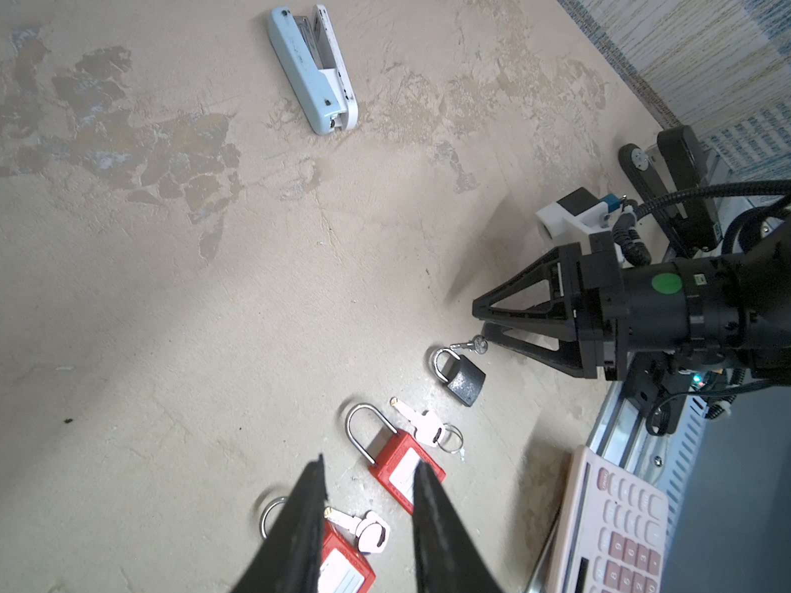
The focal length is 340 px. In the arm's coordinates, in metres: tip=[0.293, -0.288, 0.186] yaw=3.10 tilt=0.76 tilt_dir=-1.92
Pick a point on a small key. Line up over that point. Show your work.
Small key: at (467, 346)
Spot straight below the gripper: (303, 420)
Offset right in the image: about 0.146 m
Offset up in the image: about 0.055 m
Image right, in the arm's axes = (cos(yaw), sin(yaw)) = (cos(3.10), sin(3.10)) = (-0.999, 0.042)
Image up, in the arm's axes = (-sin(yaw), cos(yaw)) = (-0.042, -0.999)
Move = offset right * image right + offset up * image up = 0.146 * (-0.999, 0.042) + 0.055 * (-0.042, -0.999) = (-0.148, -0.049) m
Goal = tip + move = (0.293, -0.288) + (-0.148, -0.049) = (0.145, -0.337) m
Length of the move = sqrt((-0.148)^2 + (-0.049)^2) = 0.156 m
Already lined up (within 0.02 m)? 0.156 >= 0.02, so no
